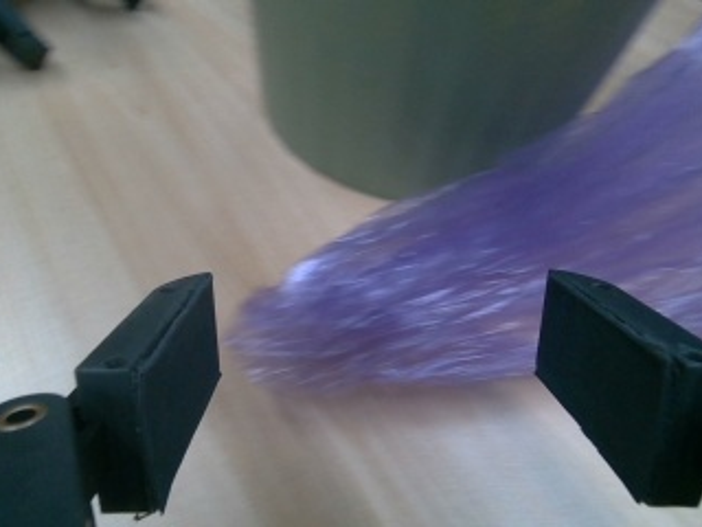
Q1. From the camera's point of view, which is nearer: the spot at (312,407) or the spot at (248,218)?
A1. the spot at (312,407)

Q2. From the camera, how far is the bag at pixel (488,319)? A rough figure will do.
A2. 175 millimetres

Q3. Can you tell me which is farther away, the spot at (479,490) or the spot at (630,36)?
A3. the spot at (630,36)

